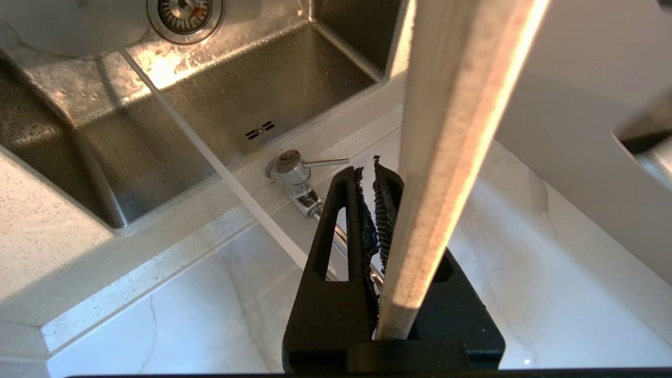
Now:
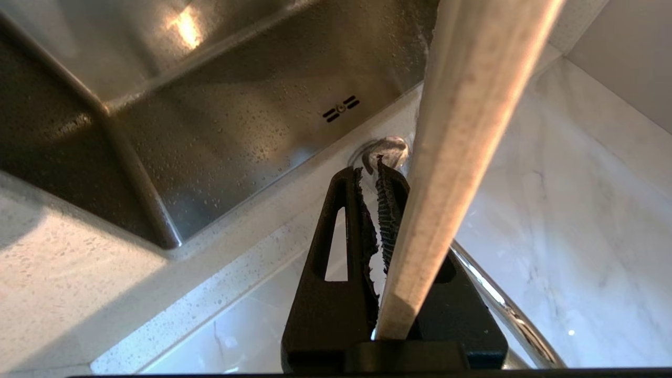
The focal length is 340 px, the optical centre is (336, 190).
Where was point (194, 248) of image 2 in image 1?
[136, 228]
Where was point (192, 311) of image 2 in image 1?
[133, 285]
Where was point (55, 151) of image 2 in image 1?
[36, 145]
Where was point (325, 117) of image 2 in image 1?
[247, 136]
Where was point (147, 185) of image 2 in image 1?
[102, 181]
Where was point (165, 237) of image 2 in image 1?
[114, 219]
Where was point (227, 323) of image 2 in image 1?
[162, 296]
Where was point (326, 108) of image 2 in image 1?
[248, 130]
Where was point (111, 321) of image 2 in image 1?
[63, 284]
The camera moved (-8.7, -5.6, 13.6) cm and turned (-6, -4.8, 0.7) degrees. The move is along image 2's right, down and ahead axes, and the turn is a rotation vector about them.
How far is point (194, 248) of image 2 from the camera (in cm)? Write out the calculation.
Same point in image 1: (136, 228)
Lens distortion: small
Corrected for the turn = (136, 228) rotated by (6, 4.8, -0.7) degrees = (174, 193)
Disparity in y = 193 - 248 = -55 px
Pixels from centre = 193 - 190 = 3 px
Depth = (focal length * move down - pixels from centre * move ahead) / disparity = (340 * (-5.6) - 3 * 13.6) / (-55) = (-1904 - 40.8) / (-55) = -1944.8 / (-55) = 35.4 cm
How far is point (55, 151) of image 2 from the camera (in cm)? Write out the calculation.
Same point in image 1: (36, 145)
Lens distortion: small
Corrected for the turn = (36, 145) rotated by (6, 4.8, -0.7) degrees = (78, 116)
Disparity in y = 116 - 151 = -35 px
Pixels from centre = 116 - 190 = -74 px
Depth = (focal length * move down - pixels from centre * move ahead) / disparity = (340 * (-5.6) - (-74) * 13.6) / (-35) = (-1904 - (-1006.4)) / (-35) = -897.6 / (-35) = 25.6 cm
